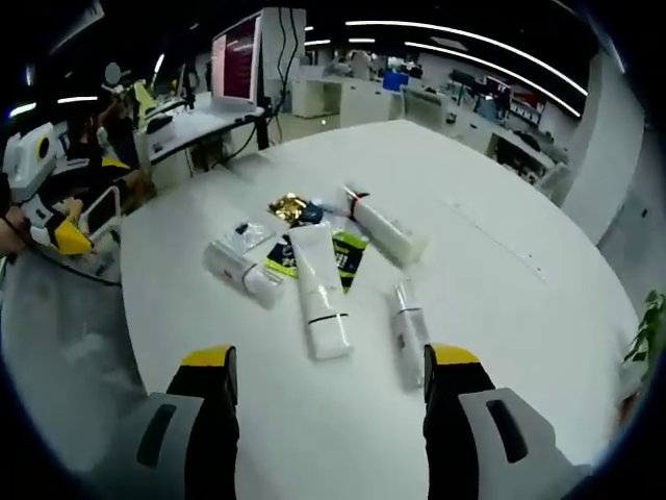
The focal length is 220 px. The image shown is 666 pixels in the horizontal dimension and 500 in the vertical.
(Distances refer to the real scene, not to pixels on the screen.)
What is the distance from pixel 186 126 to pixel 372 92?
7.988ft

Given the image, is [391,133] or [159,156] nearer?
[159,156]

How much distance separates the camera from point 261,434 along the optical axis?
0.15 m

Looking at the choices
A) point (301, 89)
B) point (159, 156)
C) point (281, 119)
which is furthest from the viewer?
point (281, 119)

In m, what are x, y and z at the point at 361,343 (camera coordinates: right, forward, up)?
(0.035, 0.221, -0.099)

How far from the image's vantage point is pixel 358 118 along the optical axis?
7.957 ft

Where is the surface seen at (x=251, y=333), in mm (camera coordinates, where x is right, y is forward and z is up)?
(-86, 222, -91)

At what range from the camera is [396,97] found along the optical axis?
1.87 metres

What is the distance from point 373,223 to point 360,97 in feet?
8.72

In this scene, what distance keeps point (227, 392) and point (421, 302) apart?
243 millimetres

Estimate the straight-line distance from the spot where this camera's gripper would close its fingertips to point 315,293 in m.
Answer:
0.10

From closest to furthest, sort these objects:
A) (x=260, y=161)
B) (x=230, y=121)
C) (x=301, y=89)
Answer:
(x=230, y=121), (x=260, y=161), (x=301, y=89)

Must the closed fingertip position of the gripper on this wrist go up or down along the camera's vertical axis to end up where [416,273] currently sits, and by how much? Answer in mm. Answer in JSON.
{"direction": "up", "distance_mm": 25}

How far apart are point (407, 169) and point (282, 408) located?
21.34 inches

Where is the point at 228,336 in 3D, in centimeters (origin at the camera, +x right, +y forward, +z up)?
(-11.2, 21.6, -9.6)

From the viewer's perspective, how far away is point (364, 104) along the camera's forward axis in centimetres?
223.3

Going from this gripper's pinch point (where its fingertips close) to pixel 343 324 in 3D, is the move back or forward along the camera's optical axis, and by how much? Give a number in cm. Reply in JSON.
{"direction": "forward", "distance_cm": 7.7}

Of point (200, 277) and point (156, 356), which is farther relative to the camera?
point (200, 277)

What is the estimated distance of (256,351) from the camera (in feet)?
0.69

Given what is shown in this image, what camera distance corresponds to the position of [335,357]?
209mm

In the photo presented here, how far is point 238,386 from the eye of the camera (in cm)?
18.0

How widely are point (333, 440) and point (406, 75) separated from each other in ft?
9.83

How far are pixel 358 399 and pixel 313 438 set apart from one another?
2.33 inches

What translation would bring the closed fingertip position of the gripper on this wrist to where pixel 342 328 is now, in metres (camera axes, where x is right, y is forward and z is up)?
(0.002, 0.074, -0.018)

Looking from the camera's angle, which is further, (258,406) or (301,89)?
(301,89)

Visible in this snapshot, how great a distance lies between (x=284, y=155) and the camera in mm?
524

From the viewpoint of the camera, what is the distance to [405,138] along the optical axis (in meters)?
0.69
